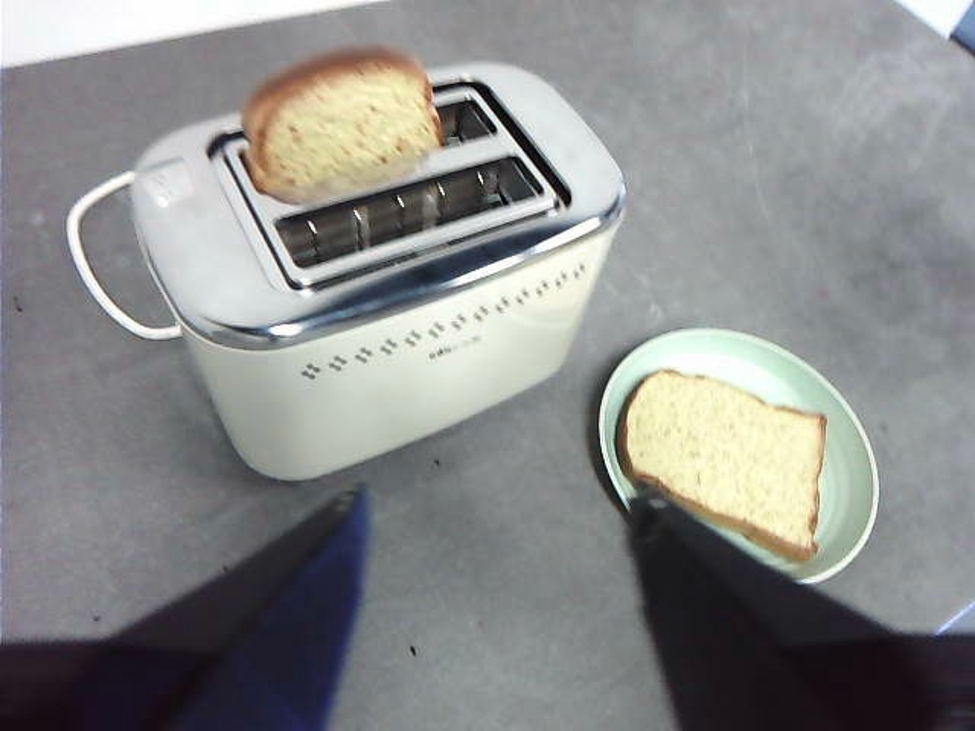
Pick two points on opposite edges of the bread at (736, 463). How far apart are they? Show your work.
True size ≈ 14.1 cm
Edges: (622, 424), (818, 491)
Size in the image = √((818 − 622)² + (491 − 424)²) = 207 px
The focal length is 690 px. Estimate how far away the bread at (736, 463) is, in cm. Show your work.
Depth = focal length × true size ÷ size in the image = 690 × 14.1 ÷ 207 = 47.0 cm
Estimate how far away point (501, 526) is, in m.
0.47
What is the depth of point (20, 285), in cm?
52.8
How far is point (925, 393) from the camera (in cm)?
57.6
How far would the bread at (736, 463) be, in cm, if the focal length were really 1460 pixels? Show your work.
Depth = focal length × true size ÷ size in the image = 1460 × 14.1 ÷ 207 = 99.4 cm
